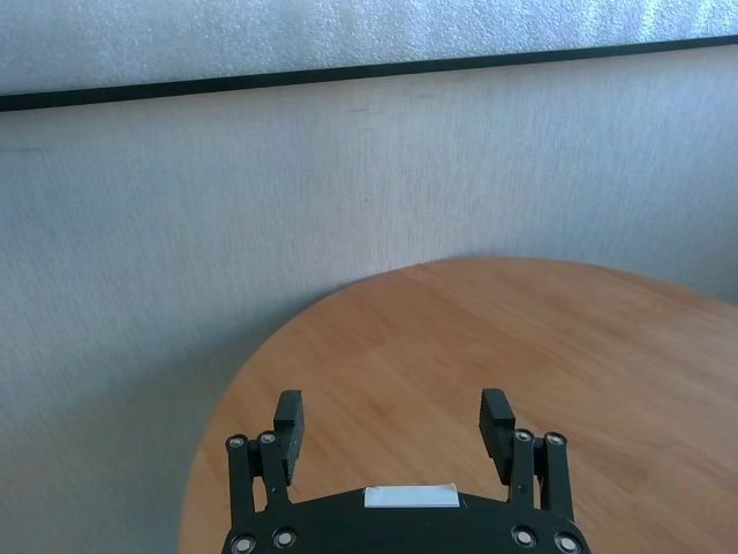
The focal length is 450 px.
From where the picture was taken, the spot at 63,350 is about 0.480 meters away.
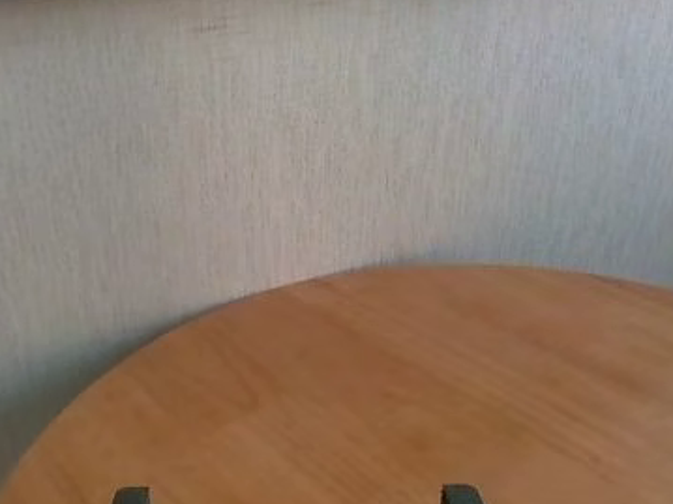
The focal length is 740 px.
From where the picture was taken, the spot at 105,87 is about 0.459 meters away.
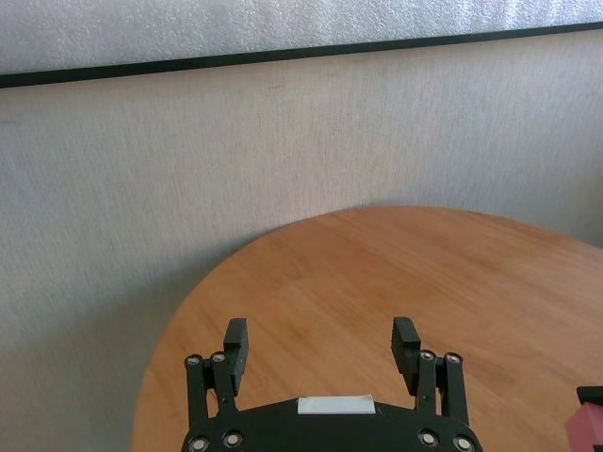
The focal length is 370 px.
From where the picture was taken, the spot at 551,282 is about 0.440 meters away.
